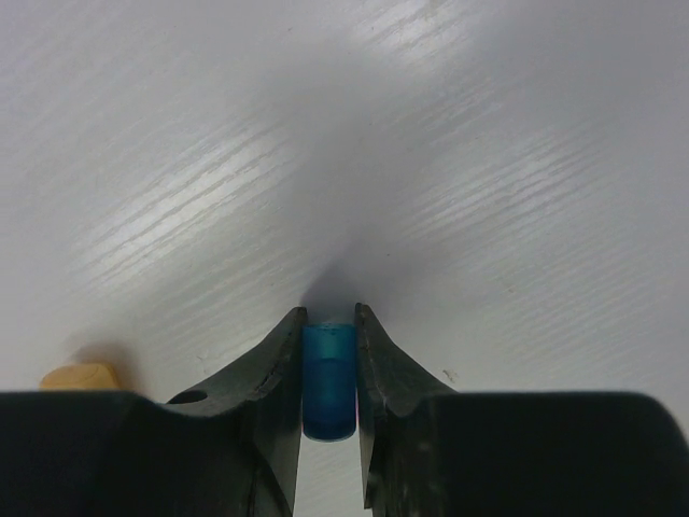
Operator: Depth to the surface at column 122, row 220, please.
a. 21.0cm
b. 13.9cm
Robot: b. 13.9cm
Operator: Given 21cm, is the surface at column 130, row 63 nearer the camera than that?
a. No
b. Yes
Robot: b. Yes
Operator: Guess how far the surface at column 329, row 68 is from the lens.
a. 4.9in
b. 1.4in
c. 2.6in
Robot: a. 4.9in
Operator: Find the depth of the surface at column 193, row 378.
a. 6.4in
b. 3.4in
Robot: a. 6.4in
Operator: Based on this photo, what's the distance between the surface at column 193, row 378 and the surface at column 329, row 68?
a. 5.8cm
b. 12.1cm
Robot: b. 12.1cm
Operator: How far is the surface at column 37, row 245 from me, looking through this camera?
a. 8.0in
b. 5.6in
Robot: b. 5.6in
